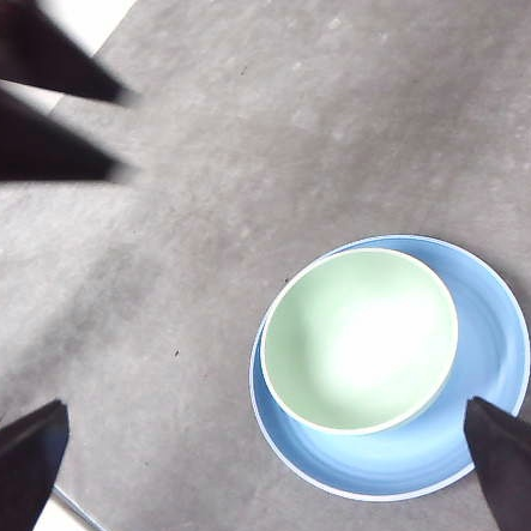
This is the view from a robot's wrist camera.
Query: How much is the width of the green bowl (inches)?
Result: 5.2 in.
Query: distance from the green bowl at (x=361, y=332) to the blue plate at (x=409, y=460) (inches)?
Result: 4.0 in.
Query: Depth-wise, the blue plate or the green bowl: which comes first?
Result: The blue plate.
